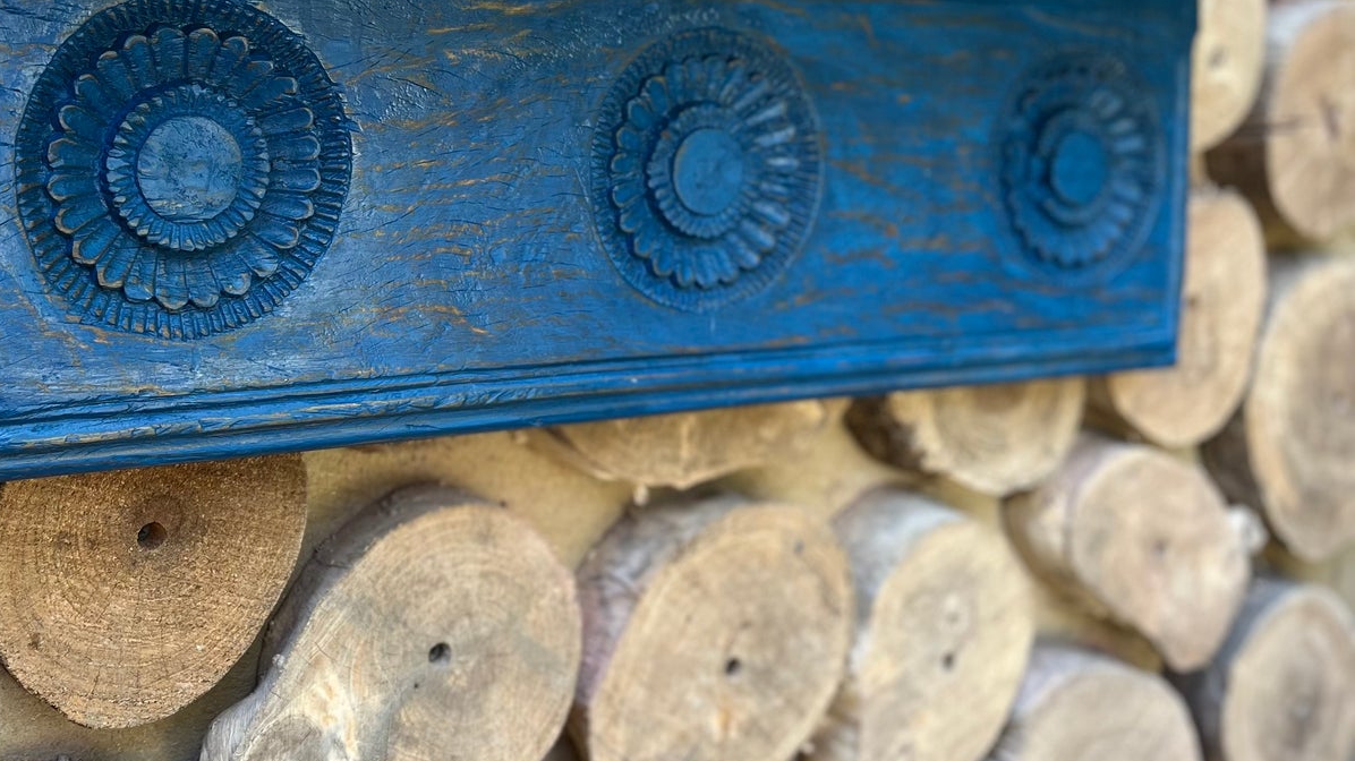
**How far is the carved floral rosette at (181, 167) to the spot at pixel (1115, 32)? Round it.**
approximately 37 centimetres

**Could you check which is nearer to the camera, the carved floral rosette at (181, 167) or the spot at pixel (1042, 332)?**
the carved floral rosette at (181, 167)

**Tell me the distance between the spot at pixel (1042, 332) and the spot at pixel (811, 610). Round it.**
approximately 13 centimetres

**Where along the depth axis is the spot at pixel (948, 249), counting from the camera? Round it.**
approximately 89 centimetres

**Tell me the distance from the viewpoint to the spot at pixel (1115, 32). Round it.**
approximately 93 centimetres

